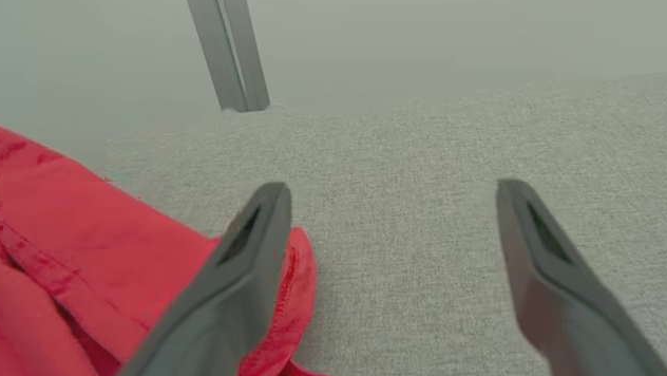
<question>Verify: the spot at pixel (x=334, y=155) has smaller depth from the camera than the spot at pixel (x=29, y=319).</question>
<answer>No</answer>
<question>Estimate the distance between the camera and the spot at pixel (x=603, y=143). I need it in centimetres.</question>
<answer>33.8</answer>
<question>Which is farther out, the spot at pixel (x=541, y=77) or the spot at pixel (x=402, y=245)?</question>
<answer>spot at pixel (x=541, y=77)</answer>
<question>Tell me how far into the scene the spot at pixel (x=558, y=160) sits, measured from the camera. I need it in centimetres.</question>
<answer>32.6</answer>
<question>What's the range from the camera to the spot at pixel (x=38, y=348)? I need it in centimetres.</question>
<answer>22.3</answer>
